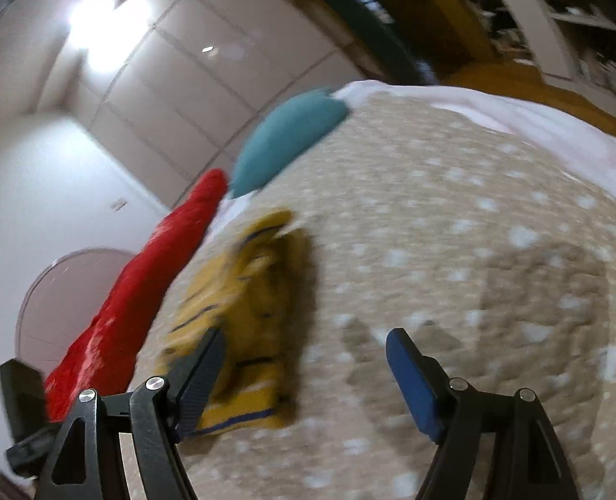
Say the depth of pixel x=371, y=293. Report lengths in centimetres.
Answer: The depth is 18.9 centimetres.
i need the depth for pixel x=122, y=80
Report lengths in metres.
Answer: 1.516 metres from the camera.
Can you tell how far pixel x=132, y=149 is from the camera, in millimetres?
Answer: It's 1932 millimetres away.
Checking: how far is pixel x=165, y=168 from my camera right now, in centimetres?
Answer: That's 209.2 centimetres.
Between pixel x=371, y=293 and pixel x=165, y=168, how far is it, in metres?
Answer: Looks like 2.481 metres.
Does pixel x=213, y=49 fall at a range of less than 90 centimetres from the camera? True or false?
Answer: false
